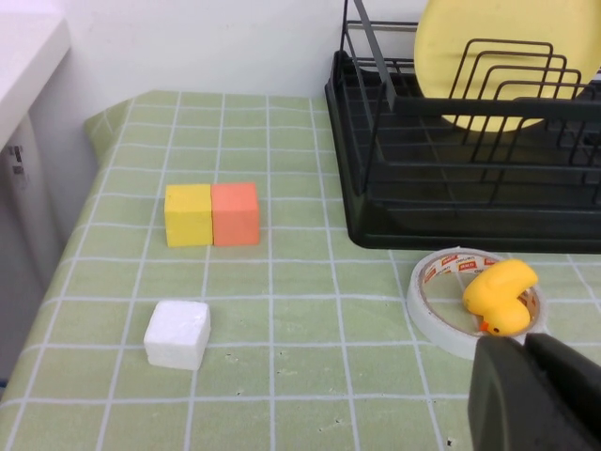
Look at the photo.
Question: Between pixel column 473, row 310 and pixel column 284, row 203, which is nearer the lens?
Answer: pixel column 473, row 310

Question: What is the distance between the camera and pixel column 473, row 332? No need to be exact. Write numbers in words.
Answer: four hundred thirteen millimetres

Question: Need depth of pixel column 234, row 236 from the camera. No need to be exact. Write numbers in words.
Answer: four hundred seventy millimetres

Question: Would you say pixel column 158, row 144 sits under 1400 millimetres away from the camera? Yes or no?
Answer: yes

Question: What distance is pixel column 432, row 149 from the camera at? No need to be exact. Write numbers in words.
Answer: five hundred seventy-three millimetres

